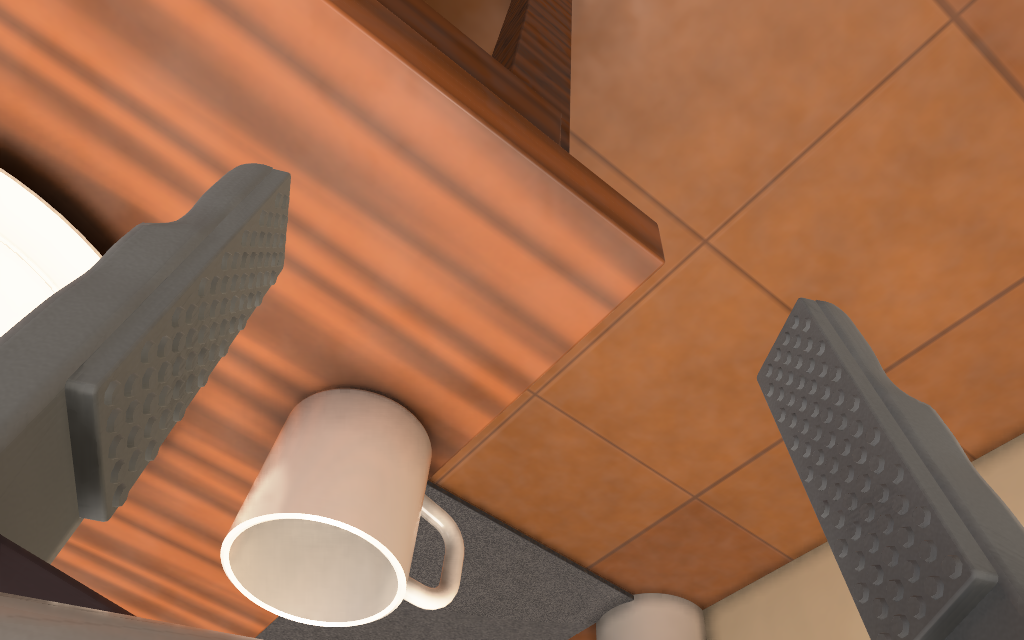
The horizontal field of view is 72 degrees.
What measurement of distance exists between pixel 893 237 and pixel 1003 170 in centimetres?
17.3

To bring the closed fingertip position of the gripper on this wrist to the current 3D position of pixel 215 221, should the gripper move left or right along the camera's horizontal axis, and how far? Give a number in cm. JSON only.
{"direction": "left", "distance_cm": 5.3}

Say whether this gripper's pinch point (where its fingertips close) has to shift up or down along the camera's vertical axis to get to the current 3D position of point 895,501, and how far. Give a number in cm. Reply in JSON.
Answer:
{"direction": "down", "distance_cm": 3.4}

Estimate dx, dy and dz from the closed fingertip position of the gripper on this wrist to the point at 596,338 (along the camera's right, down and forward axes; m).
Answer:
(0.151, 0.042, 1.153)

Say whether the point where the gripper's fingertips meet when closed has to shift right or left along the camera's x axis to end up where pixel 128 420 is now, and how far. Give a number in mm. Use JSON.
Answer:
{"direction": "left", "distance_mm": 53}

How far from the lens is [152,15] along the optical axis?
10.98 inches

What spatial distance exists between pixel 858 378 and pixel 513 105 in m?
0.312

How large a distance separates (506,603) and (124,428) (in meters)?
1.839

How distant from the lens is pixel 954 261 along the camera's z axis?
1154mm

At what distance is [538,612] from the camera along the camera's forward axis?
1.796 m

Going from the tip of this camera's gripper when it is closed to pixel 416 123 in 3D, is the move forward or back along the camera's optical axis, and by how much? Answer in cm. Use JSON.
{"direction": "forward", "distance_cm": 15.1}

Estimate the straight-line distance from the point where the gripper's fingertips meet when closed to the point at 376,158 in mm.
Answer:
185

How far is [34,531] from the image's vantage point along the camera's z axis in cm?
7.7

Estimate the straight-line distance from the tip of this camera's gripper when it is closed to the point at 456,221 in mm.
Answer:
183

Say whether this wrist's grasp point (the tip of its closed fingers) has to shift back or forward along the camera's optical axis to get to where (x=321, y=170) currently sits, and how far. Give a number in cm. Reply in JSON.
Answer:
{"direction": "forward", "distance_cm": 16.7}

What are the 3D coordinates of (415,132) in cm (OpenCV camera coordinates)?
(-4.1, -8.0, 29.9)

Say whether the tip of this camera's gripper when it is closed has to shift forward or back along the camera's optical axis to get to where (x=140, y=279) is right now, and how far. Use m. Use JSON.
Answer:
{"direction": "back", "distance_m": 0.052}

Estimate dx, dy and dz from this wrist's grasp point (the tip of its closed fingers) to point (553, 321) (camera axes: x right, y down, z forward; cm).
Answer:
(1.5, 0.8, 20.5)

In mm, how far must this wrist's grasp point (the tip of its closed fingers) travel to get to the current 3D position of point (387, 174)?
185

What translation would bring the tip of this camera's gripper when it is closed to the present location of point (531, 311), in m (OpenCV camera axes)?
(0.004, 0.003, 0.203)
